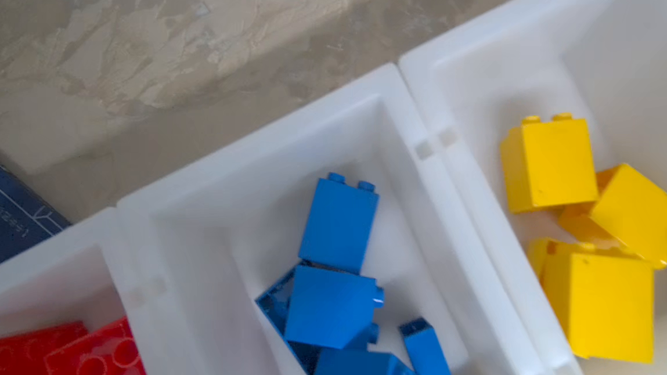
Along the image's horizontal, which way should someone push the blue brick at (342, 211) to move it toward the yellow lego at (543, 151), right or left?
right
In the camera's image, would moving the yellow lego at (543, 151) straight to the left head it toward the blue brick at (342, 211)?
yes
